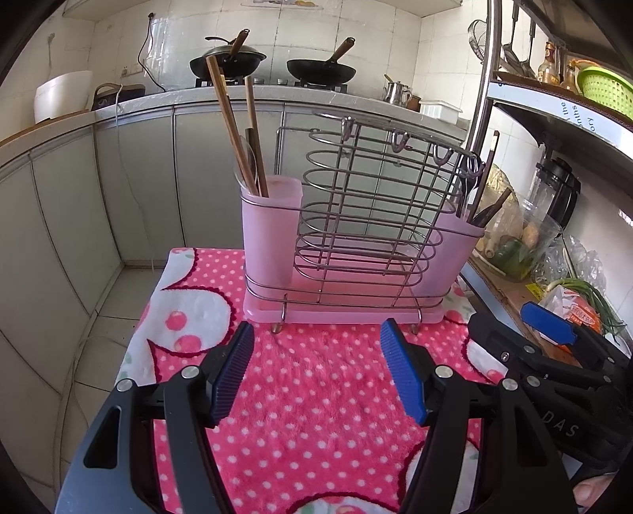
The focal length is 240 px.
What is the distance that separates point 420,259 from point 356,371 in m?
0.144

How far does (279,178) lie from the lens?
9.42 inches

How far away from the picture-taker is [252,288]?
0.271m

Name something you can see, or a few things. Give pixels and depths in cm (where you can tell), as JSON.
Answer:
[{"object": "wire utensil rack", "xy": [356, 221]}, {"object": "pink polka-dot towel", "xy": [316, 395], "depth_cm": 22.5}]

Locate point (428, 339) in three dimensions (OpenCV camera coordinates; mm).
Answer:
(157, 110, 305)

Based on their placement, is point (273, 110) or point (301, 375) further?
point (273, 110)

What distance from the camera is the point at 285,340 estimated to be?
278 mm

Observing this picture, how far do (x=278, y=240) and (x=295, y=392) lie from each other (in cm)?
15.6

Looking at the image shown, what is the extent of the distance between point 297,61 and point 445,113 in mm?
636

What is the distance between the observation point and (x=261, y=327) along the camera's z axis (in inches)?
11.23

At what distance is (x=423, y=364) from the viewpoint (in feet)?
0.259

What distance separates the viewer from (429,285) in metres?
0.282

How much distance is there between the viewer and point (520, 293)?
0.359 meters

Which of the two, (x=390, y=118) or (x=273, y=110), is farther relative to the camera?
(x=390, y=118)

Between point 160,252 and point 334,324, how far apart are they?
37.82 inches

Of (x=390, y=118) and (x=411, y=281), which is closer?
(x=411, y=281)

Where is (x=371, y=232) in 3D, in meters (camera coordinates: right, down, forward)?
(0.242, -0.125, 1.065)

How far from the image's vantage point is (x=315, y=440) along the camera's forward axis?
0.601ft
